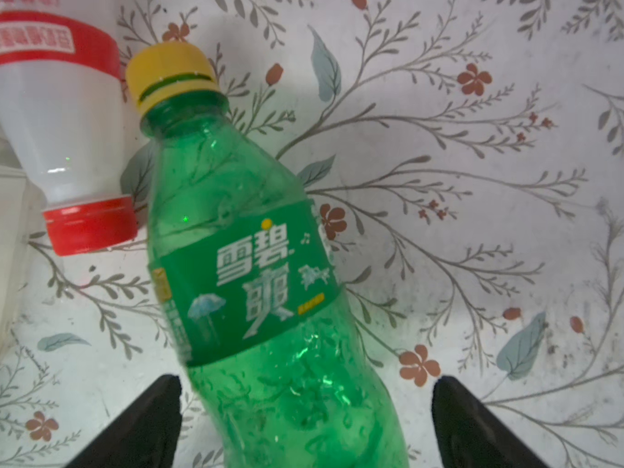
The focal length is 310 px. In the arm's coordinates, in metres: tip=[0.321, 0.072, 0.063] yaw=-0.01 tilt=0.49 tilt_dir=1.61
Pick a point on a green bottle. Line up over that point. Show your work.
Green bottle: pixel (291, 391)
Going straight down, the gripper lands at: (305, 394)
Offset right in the picture ≈ -0.004 m
Offset up in the picture ≈ 0.005 m
Picture right, in the arm's axes = (cos(yaw), sin(yaw)) = (cos(-0.01), sin(-0.01)) = (1.000, -0.010)
Picture up, in the arm's axes = (-sin(yaw), cos(yaw)) = (0.010, 1.000)
Move = offset right × picture right + offset up × picture up = -0.004 × (1.000, -0.010) + 0.005 × (0.010, 1.000) = (-0.004, 0.005) m
New position = tip + move = (0.321, 0.072) + (-0.004, 0.005) = (0.317, 0.077) m
Length of the move = √((-0.004)² + 0.005²) = 0.006 m
Lined up already (within 0.02 m)? 0.006 < 0.02, so yes
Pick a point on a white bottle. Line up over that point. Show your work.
White bottle: pixel (25, 3)
Going straight down, the gripper lands at: (305, 394)
Offset right in the picture ≈ -0.088 m
Offset up in the picture ≈ 0.114 m
Picture right, in the arm's axes = (cos(yaw), sin(yaw)) = (cos(-0.01), sin(-0.01)) = (1.000, -0.010)
Picture up, in the arm's axes = (-sin(yaw), cos(yaw)) = (0.010, 1.000)
Move = offset right × picture right + offset up × picture up = -0.088 × (1.000, -0.010) + 0.114 × (0.010, 1.000) = (-0.087, 0.115) m
New position = tip + move = (0.321, 0.072) + (-0.087, 0.115) = (0.234, 0.187) m
Length of the move = √((-0.087)² + 0.115²) = 0.144 m
Lined up already (within 0.02 m)? 0.144 ≥ 0.02, so no
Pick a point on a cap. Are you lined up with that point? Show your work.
Cap: pixel (89, 227)
Going straight down, the gripper lands at: (305, 394)
Offset right in the picture ≈ -0.081 m
Offset up in the picture ≈ 0.048 m
Picture right, in the arm's axes = (cos(yaw), sin(yaw)) = (cos(-0.01), sin(-0.01)) = (1.000, -0.010)
Picture up, in the arm's axes = (-sin(yaw), cos(yaw)) = (0.010, 1.000)
Move = offset right × picture right + offset up × picture up = -0.081 × (1.000, -0.010) + 0.048 × (0.010, 1.000) = (-0.081, 0.049) m
New position = tip + move = (0.321, 0.072) + (-0.081, 0.049) = (0.240, 0.121) m
Length of the move = √((-0.081)² + 0.049²) = 0.095 m
Lined up (within 0.02 m)? 0.095 ≥ 0.02, so no
